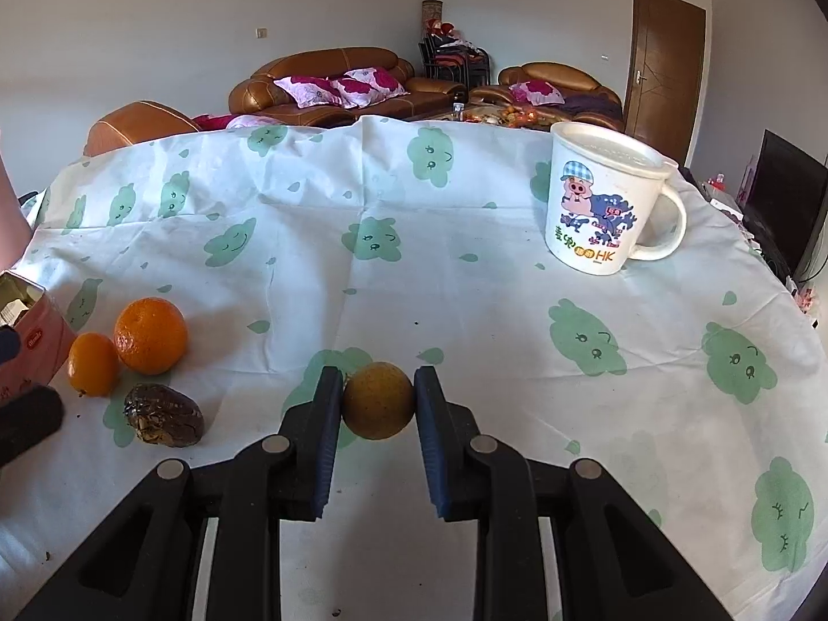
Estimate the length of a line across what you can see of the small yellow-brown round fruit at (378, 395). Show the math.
Physical size ≈ 2.6 cm
Edge pixels: (378, 361), (378, 440)
Size in the image = 440 − 361 = 79 px
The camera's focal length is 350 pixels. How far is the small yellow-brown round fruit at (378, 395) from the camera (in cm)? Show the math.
Depth = focal length × physical size ÷ size in the image = 350 × 2.6 ÷ 79 = 11.5 cm
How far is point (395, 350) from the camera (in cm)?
18.5
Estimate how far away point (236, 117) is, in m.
1.450
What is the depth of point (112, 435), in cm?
14.0
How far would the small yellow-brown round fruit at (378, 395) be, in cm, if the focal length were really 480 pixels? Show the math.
Depth = focal length × physical size ÷ size in the image = 480 × 2.6 ÷ 79 = 15.8 cm
